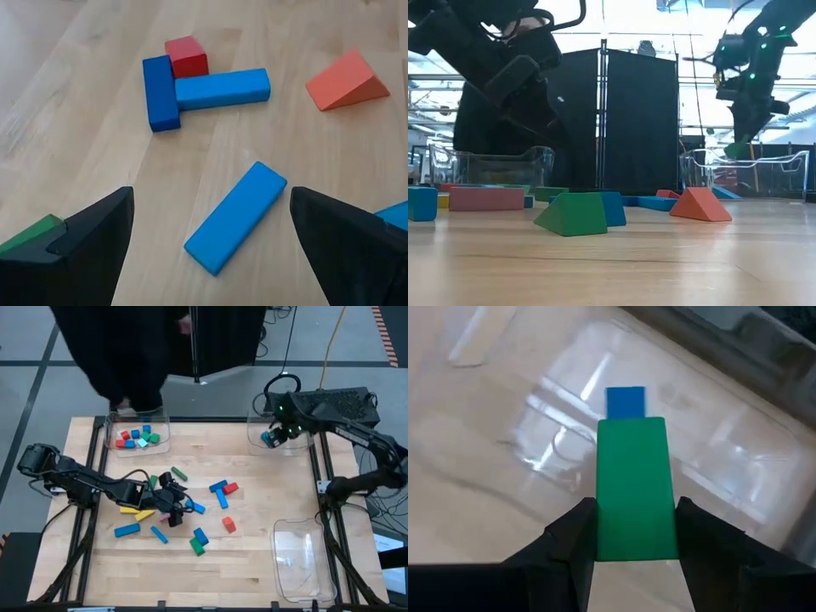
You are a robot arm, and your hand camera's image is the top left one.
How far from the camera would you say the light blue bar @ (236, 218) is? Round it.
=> 0.17 meters
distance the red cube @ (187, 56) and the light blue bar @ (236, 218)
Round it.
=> 0.14 meters
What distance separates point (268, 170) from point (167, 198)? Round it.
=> 0.07 meters
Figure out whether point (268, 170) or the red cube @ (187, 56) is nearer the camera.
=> point (268, 170)
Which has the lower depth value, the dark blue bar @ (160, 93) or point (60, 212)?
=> point (60, 212)
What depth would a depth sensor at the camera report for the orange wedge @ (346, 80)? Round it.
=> 0.22 meters
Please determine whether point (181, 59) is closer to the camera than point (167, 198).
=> no
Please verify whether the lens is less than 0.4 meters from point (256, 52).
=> yes
